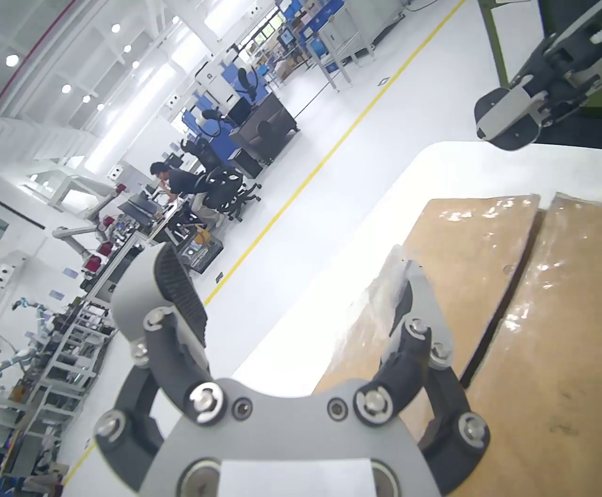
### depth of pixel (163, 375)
Roughly 6.7 centimeters.

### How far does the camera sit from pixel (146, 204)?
Approximately 300.7 centimeters.

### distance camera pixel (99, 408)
The depth is 273.1 centimeters.

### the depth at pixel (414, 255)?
I'd estimate 26.7 centimeters.

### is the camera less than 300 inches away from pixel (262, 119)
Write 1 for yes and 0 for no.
1

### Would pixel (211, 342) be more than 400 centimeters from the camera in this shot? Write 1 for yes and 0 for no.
0

